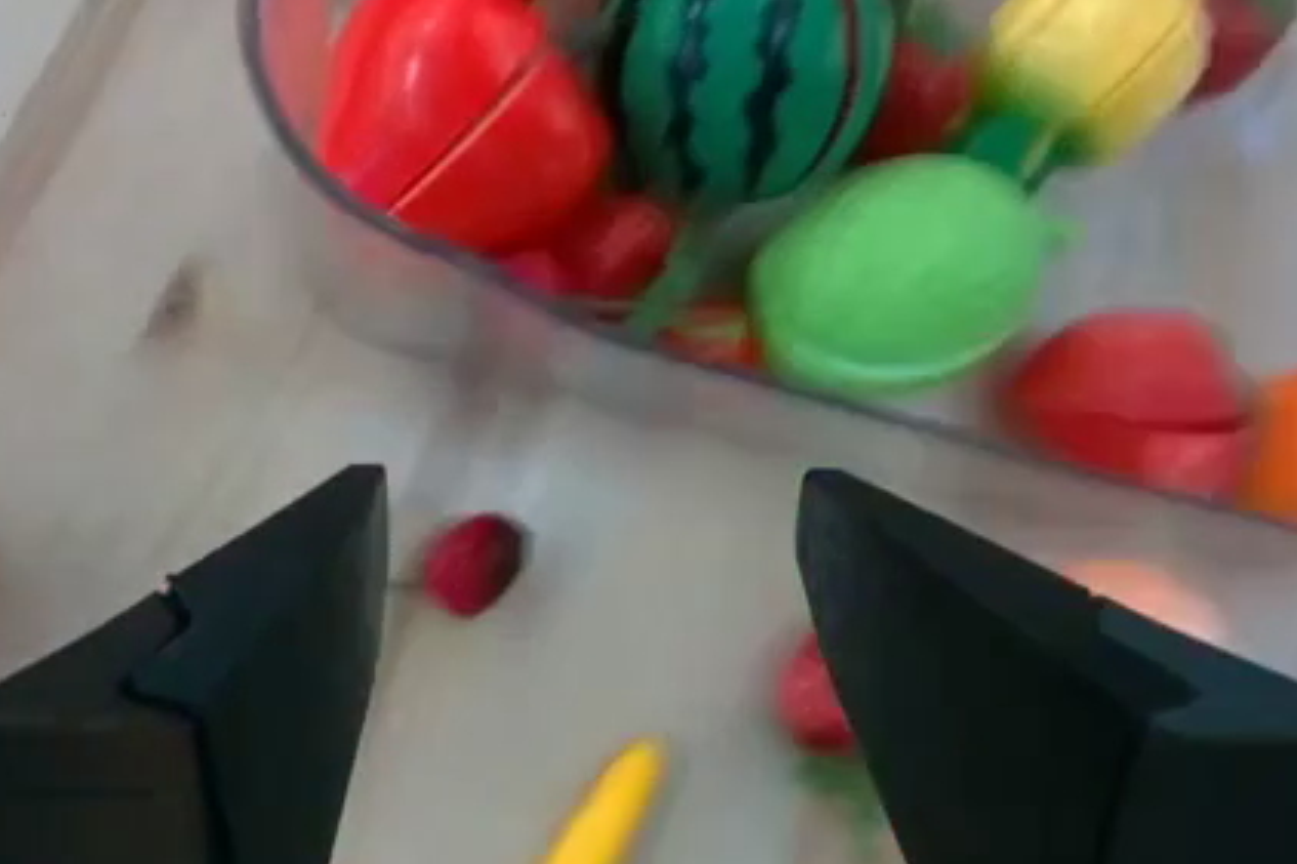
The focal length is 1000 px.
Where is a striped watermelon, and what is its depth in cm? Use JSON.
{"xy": [748, 19], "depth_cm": 18.7}
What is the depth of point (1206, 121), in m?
0.29
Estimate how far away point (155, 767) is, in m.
0.05
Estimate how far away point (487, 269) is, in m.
0.20
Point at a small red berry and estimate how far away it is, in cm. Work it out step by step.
Location: (474, 558)
Edge pixels: (438, 604), (505, 520)
Size in the image = sqrt((505 - 438)^2 + (604 - 520)^2) = 107 px
Physical size ≈ 2.2 cm
Depth = focal length * physical size / size in the image = 1000 * 2.2 / 107 = 20.6 cm
